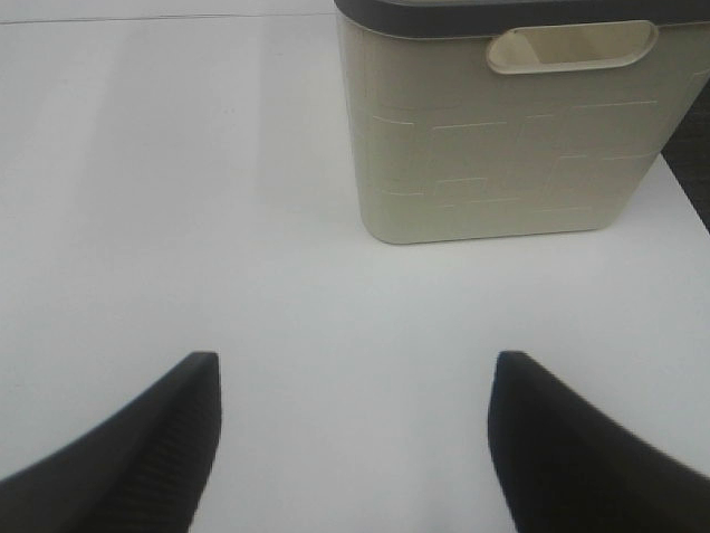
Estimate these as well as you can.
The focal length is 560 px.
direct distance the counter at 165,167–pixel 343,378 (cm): 27.4
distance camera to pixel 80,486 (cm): 7.0
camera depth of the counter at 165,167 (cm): 52.3
